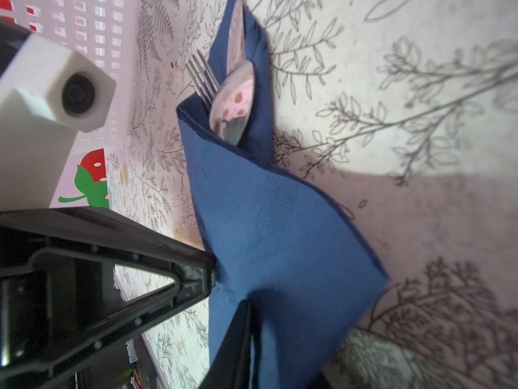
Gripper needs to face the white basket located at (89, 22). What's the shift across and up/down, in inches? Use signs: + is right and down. -5.7, -4.7
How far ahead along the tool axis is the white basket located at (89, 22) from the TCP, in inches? 6.4
